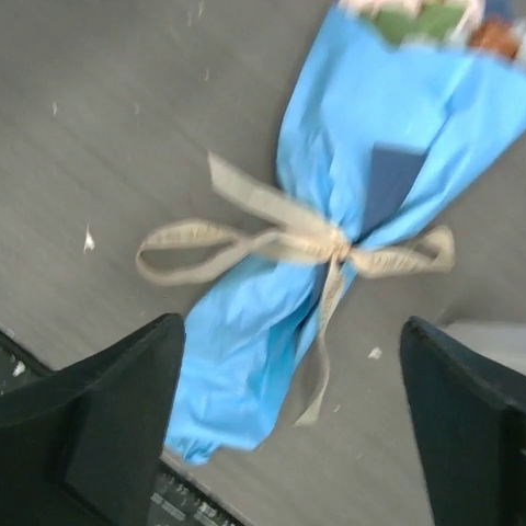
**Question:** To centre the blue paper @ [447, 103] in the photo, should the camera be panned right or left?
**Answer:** Right

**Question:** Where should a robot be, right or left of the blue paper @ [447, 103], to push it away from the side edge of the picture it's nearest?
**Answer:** Right

